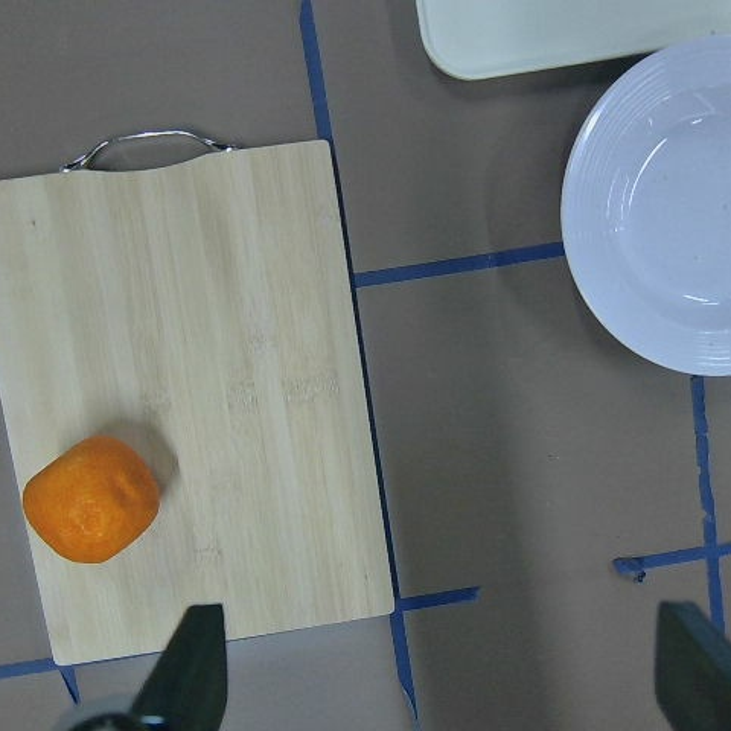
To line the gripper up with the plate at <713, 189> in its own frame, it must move 0.143 m up.
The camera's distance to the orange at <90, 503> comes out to 0.416 m.
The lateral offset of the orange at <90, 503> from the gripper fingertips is 0.185 m left.
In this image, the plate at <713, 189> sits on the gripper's right.
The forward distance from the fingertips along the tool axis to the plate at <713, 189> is 0.351 m.
